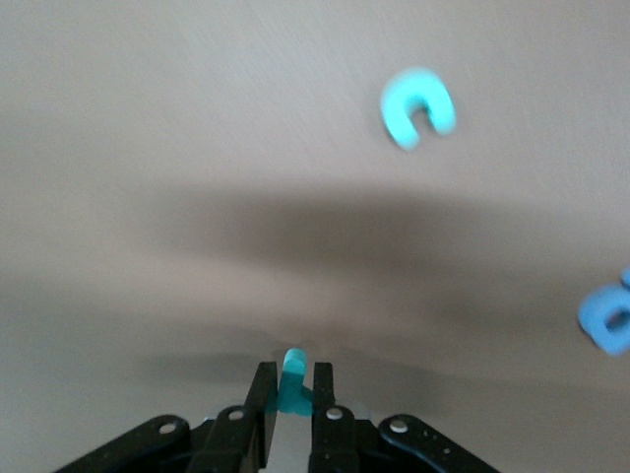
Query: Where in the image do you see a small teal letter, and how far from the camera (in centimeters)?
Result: (292, 378), 14.7 centimeters
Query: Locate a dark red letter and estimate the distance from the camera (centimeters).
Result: No dark red letter in this image
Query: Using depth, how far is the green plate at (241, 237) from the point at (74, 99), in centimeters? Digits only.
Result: Green plate not found
